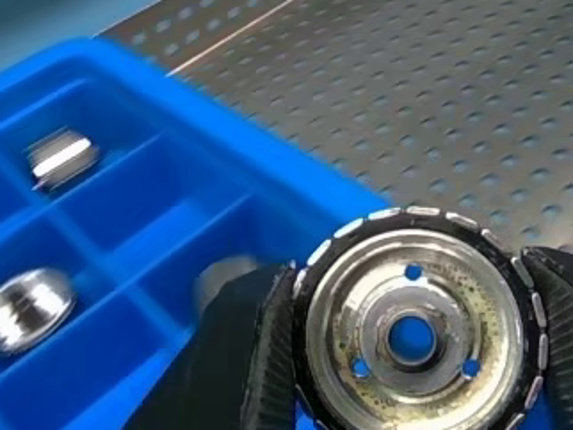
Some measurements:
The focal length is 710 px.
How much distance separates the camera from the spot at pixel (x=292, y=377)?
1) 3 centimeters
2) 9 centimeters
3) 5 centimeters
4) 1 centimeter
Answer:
2
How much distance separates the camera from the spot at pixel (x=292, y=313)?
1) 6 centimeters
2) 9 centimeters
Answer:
2
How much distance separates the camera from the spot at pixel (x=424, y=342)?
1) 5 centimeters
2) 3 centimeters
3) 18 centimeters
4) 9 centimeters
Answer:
4
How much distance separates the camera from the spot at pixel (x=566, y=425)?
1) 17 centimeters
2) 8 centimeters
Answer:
2
